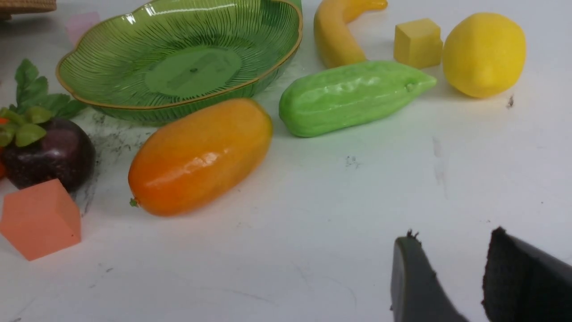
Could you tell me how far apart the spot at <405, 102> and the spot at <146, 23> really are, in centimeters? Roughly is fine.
Looks like 33 cm.

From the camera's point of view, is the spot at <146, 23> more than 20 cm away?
yes

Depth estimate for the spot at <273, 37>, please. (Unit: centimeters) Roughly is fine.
45 cm or so.

